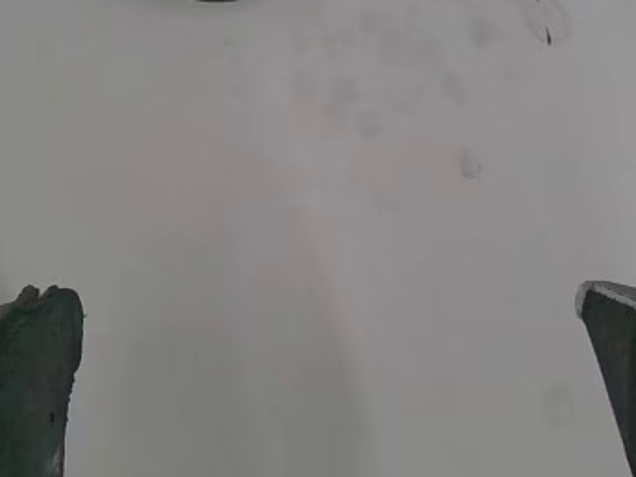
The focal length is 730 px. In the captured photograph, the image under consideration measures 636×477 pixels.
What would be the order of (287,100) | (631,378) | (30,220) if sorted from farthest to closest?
(287,100)
(30,220)
(631,378)

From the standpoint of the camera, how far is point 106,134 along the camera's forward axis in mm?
120

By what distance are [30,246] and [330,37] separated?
7.5 centimetres

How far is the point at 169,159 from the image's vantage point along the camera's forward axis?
12.4 centimetres

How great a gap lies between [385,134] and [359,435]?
0.060 metres

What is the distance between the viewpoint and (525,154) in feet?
0.553

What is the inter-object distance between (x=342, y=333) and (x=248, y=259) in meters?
0.022

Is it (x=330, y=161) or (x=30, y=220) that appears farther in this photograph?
(x=330, y=161)

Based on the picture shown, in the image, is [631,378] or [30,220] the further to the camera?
[30,220]

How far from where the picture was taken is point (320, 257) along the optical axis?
135 millimetres

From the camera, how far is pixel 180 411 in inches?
4.51

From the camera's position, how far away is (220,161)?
12.9 cm

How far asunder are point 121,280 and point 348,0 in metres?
0.080

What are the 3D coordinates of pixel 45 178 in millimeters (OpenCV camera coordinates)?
(-44, -10, 116)

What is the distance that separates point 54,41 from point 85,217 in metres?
0.032

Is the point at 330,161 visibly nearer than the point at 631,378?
No

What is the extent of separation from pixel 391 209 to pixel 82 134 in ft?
0.201

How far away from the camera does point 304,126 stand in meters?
0.140

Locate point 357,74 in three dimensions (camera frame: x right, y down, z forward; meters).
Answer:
(0.008, -0.034, 0.151)

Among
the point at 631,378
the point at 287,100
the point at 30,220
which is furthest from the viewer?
the point at 287,100

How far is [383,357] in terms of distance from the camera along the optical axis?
0.136 meters

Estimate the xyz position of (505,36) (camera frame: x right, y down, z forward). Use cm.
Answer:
(4.4, -4.8, 17.4)

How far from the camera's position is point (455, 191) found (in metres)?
0.156
